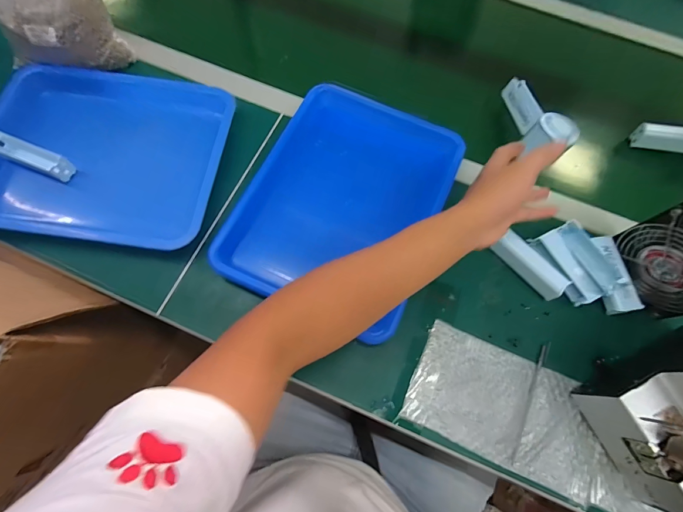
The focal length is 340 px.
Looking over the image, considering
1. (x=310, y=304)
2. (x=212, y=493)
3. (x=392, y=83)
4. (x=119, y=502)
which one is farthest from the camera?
(x=392, y=83)

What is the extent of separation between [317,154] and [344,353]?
0.912 ft

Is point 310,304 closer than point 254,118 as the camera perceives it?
Yes

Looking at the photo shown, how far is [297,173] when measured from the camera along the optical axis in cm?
47.9

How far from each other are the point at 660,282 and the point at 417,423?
34.8 centimetres

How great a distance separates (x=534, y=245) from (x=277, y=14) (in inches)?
34.46

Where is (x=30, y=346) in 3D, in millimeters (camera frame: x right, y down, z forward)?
(-293, 85, 318)

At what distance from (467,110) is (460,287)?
1.846 ft

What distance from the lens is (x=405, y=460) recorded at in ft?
1.687

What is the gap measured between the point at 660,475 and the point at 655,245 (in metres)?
0.250

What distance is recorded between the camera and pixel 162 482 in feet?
0.588

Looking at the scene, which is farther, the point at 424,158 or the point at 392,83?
the point at 392,83

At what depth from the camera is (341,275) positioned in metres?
0.317

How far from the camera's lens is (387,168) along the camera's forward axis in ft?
1.642

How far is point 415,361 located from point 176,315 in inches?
12.15

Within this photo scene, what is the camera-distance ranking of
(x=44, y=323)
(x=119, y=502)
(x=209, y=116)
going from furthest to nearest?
(x=209, y=116)
(x=44, y=323)
(x=119, y=502)

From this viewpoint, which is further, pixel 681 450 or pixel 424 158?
pixel 424 158

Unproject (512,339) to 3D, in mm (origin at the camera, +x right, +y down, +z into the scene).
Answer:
(219, 107, 432)

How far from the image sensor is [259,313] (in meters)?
0.303

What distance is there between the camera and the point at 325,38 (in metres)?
0.870

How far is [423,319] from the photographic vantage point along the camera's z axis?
17.20 inches

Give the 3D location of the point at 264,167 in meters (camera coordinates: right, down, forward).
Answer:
(-0.107, -0.123, 0.467)

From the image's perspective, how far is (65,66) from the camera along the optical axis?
501 millimetres
